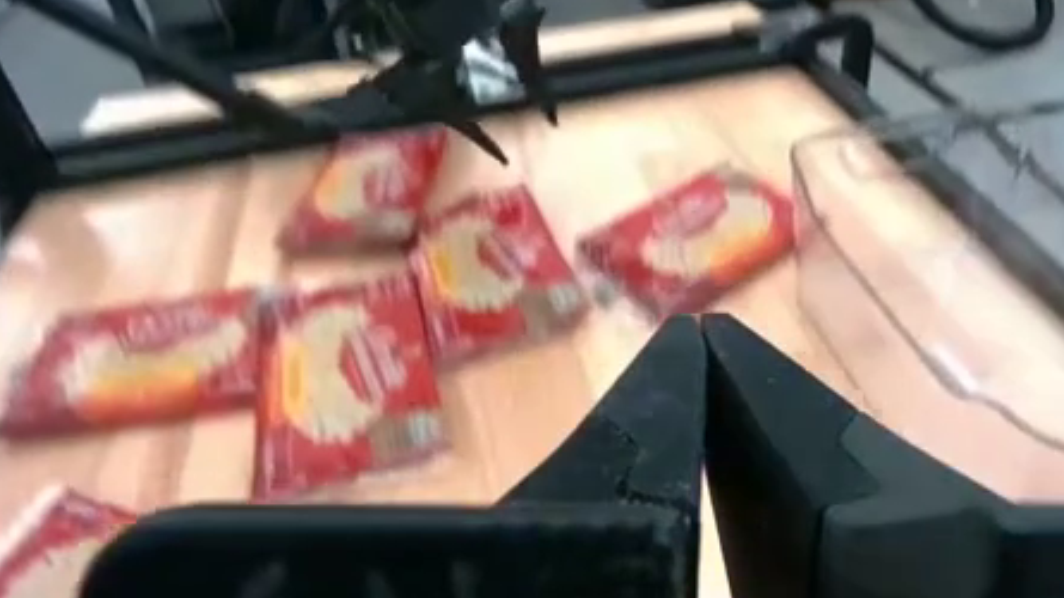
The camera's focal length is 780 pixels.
[INFO] nearer of the popcorn bag located at [500, 290] and the red Orville packet located at [352, 419]: the red Orville packet
[INFO] object width the red Orville packet located at [352, 419]: 98 mm
[INFO] the red Orville packet located at [352, 419] ↔ the popcorn bag located at [500, 290] distance: 127 mm
